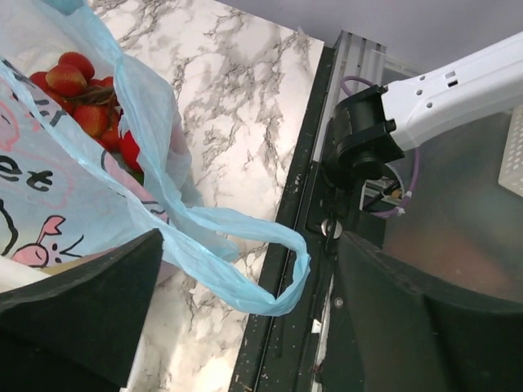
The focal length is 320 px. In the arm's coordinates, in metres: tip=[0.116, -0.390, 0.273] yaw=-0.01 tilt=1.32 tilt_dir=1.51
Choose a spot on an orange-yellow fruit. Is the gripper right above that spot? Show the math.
Orange-yellow fruit: at (64, 77)
Going straight down, the gripper lands at: (213, 306)
Gap right in the image: about -0.187 m
Gap up in the image: about 0.228 m
Image right, in the arm's axes = (cos(yaw), sin(yaw)) = (cos(-0.01), sin(-0.01)) = (1.000, -0.010)
Image up, in the arm's axes = (-sin(yaw), cos(yaw)) = (0.010, 1.000)
Move = gap right * image right + gap up * image up = -0.187 * (1.000, -0.010) + 0.228 * (0.010, 1.000) = (-0.185, 0.230) m
Target = tip + move = (0.116, -0.390) + (-0.185, 0.230) = (-0.069, -0.160) m
Length of the move = sqrt((-0.185)^2 + 0.230^2) = 0.295 m
Lined up (within 0.02 m)? 0.295 >= 0.02, so no
